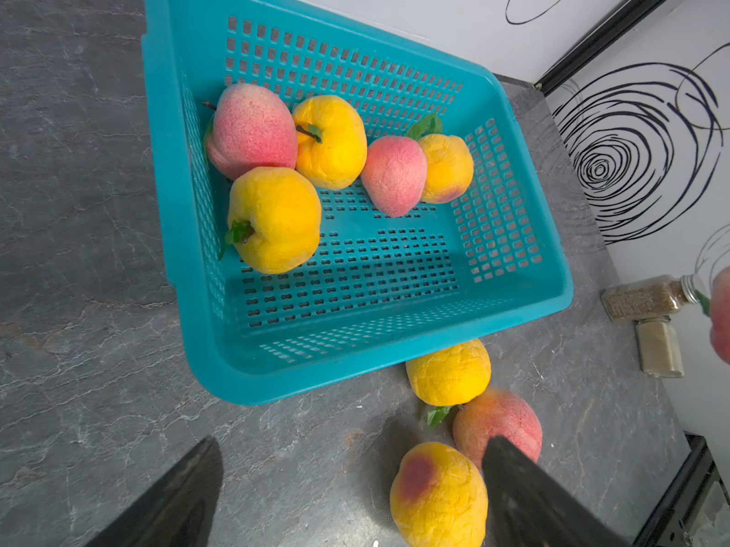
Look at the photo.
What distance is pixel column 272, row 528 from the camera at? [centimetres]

22.5

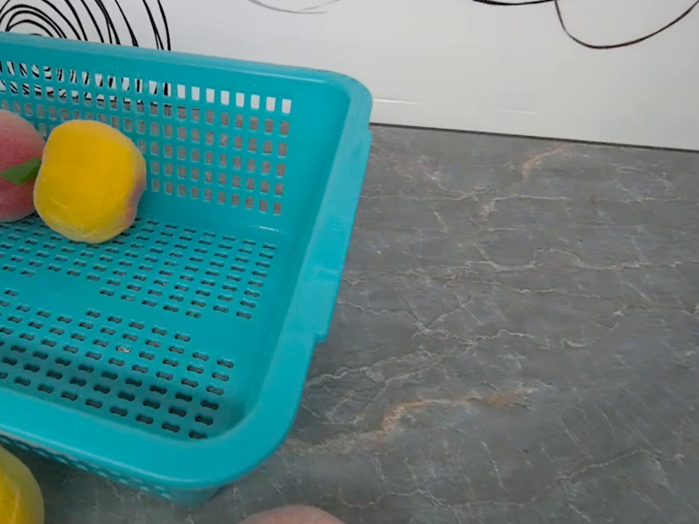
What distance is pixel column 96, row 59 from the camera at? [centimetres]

33.8

